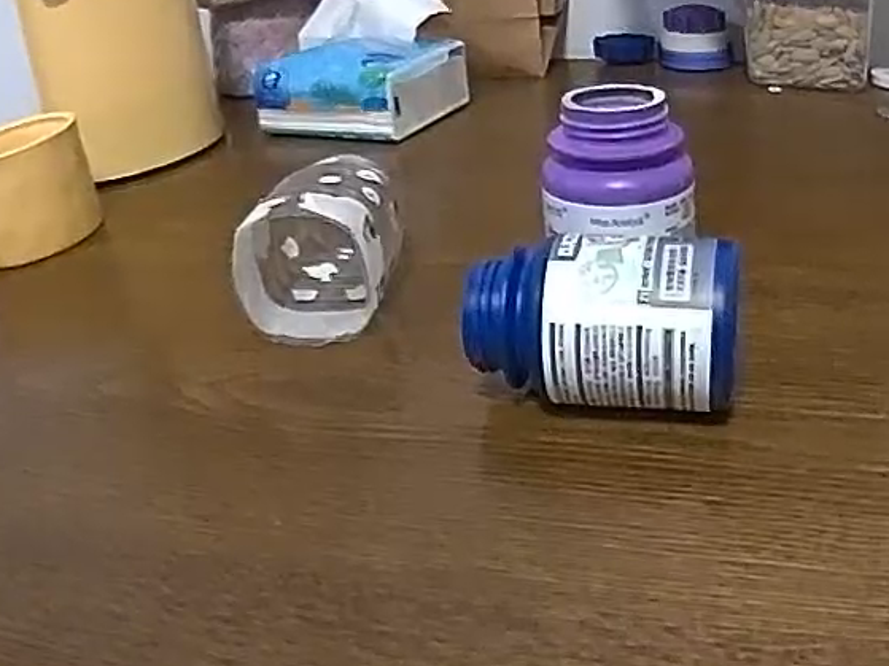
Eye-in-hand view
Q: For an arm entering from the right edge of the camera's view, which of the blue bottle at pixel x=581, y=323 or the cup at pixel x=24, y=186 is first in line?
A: the blue bottle
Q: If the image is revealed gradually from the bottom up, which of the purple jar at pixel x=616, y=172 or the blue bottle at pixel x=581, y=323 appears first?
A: the blue bottle
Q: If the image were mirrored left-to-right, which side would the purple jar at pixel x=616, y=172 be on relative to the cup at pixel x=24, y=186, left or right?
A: left
